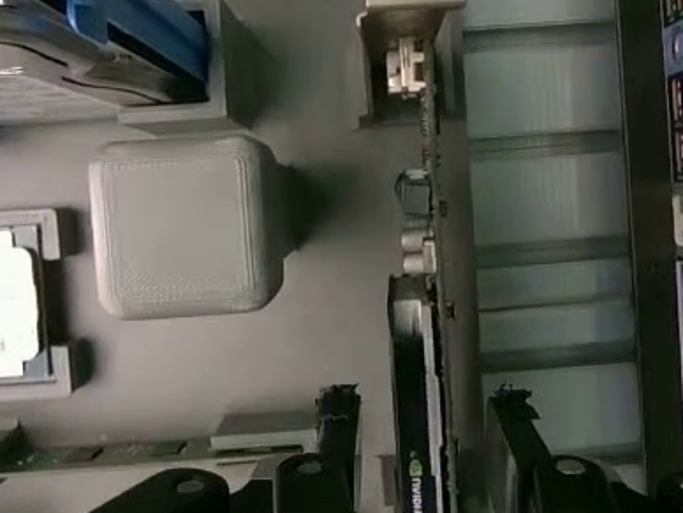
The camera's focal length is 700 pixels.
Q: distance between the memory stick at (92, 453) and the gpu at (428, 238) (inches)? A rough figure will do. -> ~6 in
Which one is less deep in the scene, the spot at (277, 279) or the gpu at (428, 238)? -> the spot at (277, 279)
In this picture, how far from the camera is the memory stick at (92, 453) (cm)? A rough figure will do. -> ~25 cm
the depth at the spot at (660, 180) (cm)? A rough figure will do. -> ~23 cm
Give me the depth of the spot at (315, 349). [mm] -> ~256 mm
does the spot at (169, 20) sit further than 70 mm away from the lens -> yes
